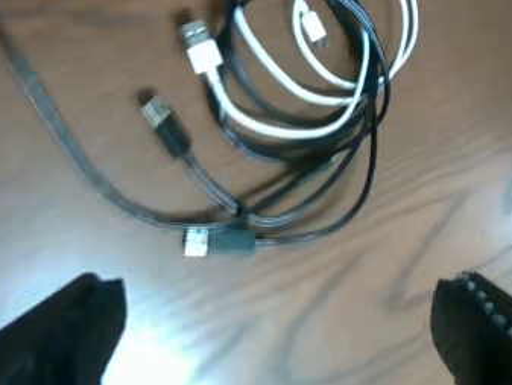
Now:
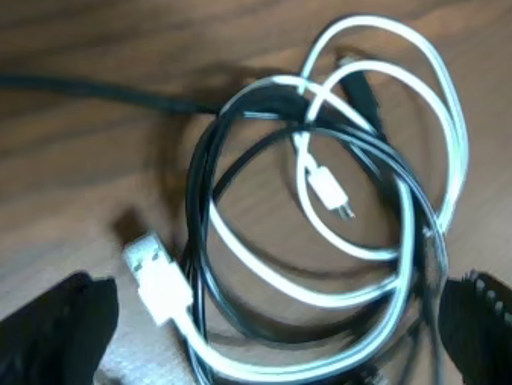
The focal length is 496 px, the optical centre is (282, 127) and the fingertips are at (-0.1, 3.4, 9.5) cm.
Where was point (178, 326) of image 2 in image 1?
[209, 78]
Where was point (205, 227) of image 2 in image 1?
[234, 24]
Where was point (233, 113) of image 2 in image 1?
out of view
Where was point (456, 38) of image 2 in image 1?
out of view
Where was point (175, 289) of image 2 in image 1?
[211, 54]
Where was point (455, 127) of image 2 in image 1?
[410, 9]
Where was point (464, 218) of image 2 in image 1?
[410, 77]
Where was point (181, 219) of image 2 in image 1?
[219, 19]
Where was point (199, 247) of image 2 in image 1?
[229, 33]
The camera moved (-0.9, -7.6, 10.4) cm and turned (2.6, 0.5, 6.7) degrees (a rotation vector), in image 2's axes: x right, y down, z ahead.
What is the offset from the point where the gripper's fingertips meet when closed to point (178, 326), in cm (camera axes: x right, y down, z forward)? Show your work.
Match in image 1: (209, 78)
Lens distortion: small
Corrected for the turn = (209, 78) rotated by (-2.6, -0.5, -6.7) degrees = (201, 110)
Shift in y = 110 - 326 = -216 px
Pixels from centre = 110 - 127 = -17 px
Depth = (focal length * move down - pixels from centre * move ahead) / shift = (496 * (-7.6) - (-17) * 10.4) / (-216) = (-3769.6 - (-176.8)) / (-216) = -3592.8 / (-216) = 16.6 cm
Right of the camera = (x - centre x) * depth / focal length = (178 - 282) * 16.6 / 496 = -3.5 cm
Down from the camera = (y - centre y) * depth / focal length = (326 - 127) * 16.6 / 496 = 6.7 cm
Offset = (right, down, depth) - fingertips = (-3.5, 6.7, 16.6) - (-0.1, 3.4, 9.5) = (-3.4, 3.3, 7.1) cm
Between the fingers? no
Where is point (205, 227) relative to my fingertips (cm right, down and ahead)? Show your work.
Match in image 1: (234, 24)
Lens distortion: small
Corrected for the turn = (234, 24) rotated by (-2.6, -0.5, -6.7) degrees = (220, 54)
Shift in y = 54 - 227 = -173 px
Pixels from centre = 54 - 127 = -73 px
Depth = (focal length * move down - pixels from centre * move ahead) / shift = (496 * (-7.6) - (-73) * 10.4) / (-173) = (-3769.6 - (-759.2)) / (-173) = -3010.4 / (-173) = 17.4 cm
Right of the camera = (x - centre x) * depth / focal length = (205 - 282) * 17.4 / 496 = -2.7 cm
Down from the camera = (y - centre y) * depth / focal length = (227 - 127) * 17.4 / 496 = 3.5 cm
Offset = (right, down, depth) - fingertips = (-2.7, 3.5, 17.4) - (-0.1, 3.4, 9.5) = (-2.6, 0.1, 7.9) cm
Between the fingers? no
